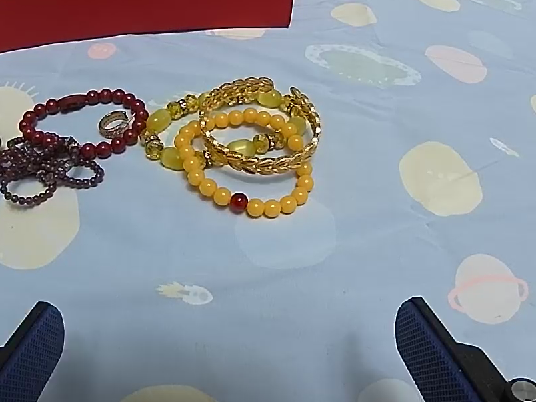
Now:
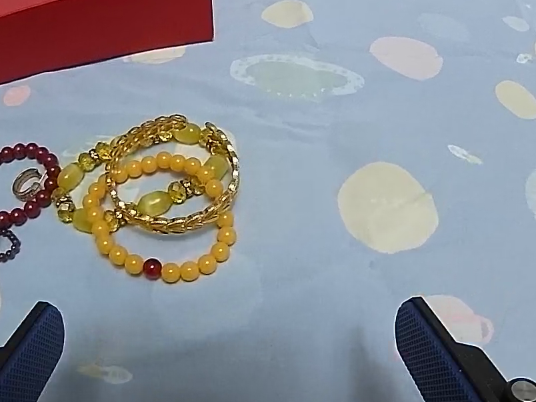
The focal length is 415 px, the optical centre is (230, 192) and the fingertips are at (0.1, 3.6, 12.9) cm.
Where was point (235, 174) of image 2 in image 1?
[317, 131]
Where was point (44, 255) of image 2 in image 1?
[128, 186]
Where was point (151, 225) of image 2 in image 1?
[242, 163]
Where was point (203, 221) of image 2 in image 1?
[289, 164]
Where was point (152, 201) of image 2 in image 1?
[239, 147]
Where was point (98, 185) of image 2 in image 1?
[189, 128]
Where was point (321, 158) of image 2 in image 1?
[386, 132]
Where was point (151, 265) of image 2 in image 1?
[239, 198]
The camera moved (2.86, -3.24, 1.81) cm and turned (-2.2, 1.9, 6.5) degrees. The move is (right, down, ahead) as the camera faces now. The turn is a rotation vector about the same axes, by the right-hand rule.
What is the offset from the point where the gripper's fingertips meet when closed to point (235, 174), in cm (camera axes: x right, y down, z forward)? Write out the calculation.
Same point in image 1: (317, 131)
Lens distortion: small
Corrected for the turn = (317, 131) rotated by (2.2, -1.9, -6.5) degrees = (295, 106)
Disparity in y = 106 - 174 = -68 px
Pixels from centre = 106 - 192 = -86 px
Depth = (focal length * move down - pixels from centre * move ahead) / disparity = (415 * (-3.24) - (-86) * 1.81) / (-68) = (-1344.6 - (-155.66)) / (-68) = -1188.94 / (-68) = 17.5 cm
Right of the camera = (x - centre x) * depth / focal length = (235 - 230) * 17.5 / 415 = 0.2 cm
Down from the camera = (y - centre y) * depth / focal length = (174 - 192) * 17.5 / 415 = -0.8 cm
From the fingertips = (right, down, depth) - fingertips = (0.2, -0.8, 17.5) - (0.1, 3.6, 12.9) = (0.1, -4.4, 4.6) cm
Between the fingers? no
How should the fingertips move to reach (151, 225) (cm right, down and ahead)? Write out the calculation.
Same point in image 1: (242, 163)
Lens distortion: small
Corrected for the turn = (242, 163) rotated by (2.2, -1.9, -6.5) degrees = (224, 147)
Disparity in y = 147 - 225 = -78 px
Pixels from centre = 147 - 192 = -45 px
Depth = (focal length * move down - pixels from centre * move ahead) / disparity = (415 * (-3.24) - (-45) * 1.81) / (-78) = (-1344.6 - (-81.45)) / (-78) = -1263.15 / (-78) = 16.2 cm
Right of the camera = (x - centre x) * depth / focal length = (151 - 230) * 16.2 / 415 = -3.1 cm
Down from the camera = (y - centre y) * depth / focal length = (225 - 192) * 16.2 / 415 = 1.3 cm
From the fingertips = (right, down, depth) - fingertips = (-3.1, 1.3, 16.2) - (0.1, 3.6, 12.9) = (-3.2, -2.3, 3.3) cm
Between the fingers? no
